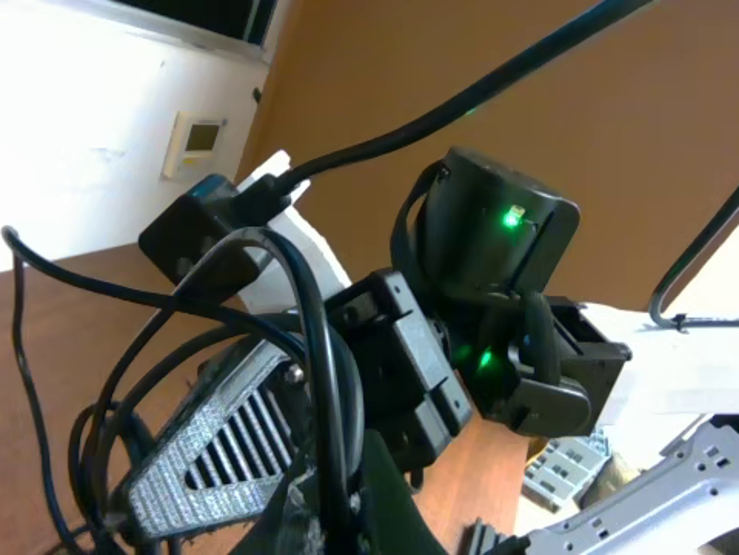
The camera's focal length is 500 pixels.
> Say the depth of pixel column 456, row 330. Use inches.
10.0
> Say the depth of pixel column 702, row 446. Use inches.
15.2
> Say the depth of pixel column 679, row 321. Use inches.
12.4
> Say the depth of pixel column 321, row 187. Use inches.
41.1
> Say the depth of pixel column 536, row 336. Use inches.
9.8
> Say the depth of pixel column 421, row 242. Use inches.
9.4
